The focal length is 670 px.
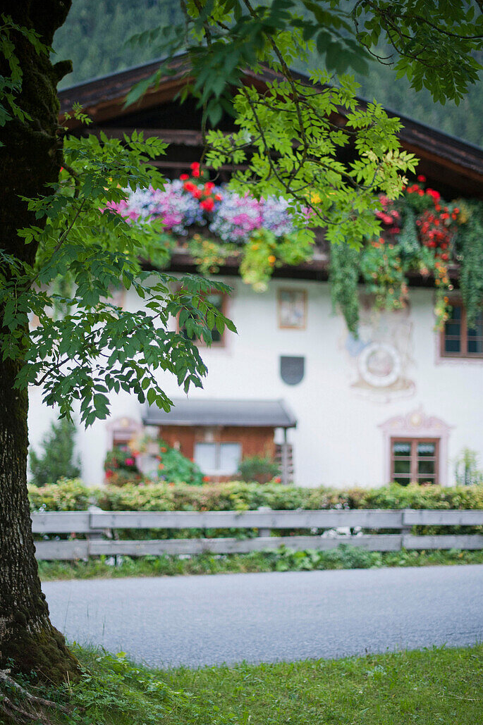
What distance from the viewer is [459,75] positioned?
402 cm

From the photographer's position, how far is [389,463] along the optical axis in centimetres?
1431

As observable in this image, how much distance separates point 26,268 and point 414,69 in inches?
105

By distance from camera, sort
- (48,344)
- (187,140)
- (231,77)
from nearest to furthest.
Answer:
(231,77) → (48,344) → (187,140)

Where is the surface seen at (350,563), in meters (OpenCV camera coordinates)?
(1.58, 2.91, 9.80)

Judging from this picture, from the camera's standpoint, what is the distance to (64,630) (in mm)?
5909

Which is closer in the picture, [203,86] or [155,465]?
[203,86]

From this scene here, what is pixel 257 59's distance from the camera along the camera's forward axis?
129 inches

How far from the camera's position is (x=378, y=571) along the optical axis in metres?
9.58

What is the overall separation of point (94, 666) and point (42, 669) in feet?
2.32

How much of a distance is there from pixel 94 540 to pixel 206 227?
6683 mm

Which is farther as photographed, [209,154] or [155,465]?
[155,465]

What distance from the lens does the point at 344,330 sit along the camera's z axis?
46.7ft

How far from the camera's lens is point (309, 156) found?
5.12m

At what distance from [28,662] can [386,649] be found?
3.22m

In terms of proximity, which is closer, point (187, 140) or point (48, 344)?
point (48, 344)

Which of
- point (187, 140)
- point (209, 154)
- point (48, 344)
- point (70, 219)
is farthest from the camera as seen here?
point (187, 140)

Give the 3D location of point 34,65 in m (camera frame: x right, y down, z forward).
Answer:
(-1.42, -2.04, 4.61)

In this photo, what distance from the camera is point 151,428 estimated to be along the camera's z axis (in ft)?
43.3

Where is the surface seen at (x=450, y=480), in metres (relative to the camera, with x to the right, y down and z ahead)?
(4.43, 2.49, 14.34)

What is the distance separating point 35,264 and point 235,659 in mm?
3729

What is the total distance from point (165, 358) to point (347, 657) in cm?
350

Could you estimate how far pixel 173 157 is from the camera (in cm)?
1415
